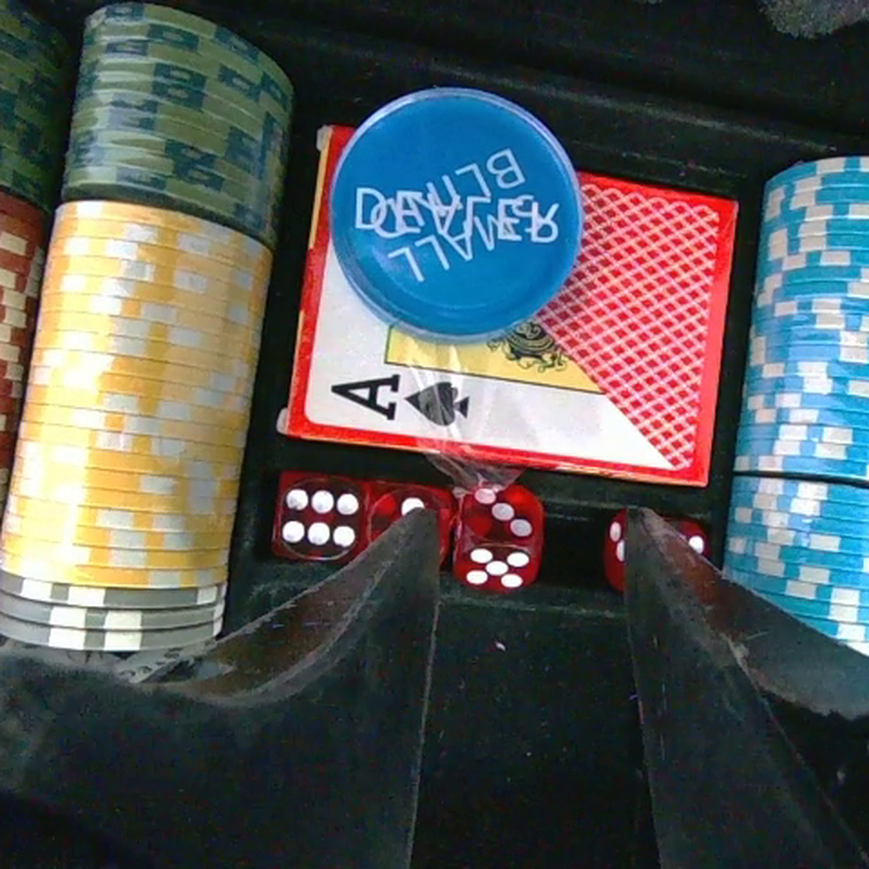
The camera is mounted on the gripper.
Looking at the gripper, is the blue disc near x=455, y=189 off to its left or its right?
left
how far the red die near x=496, y=553 from gripper fingers
Give it in m.
0.019
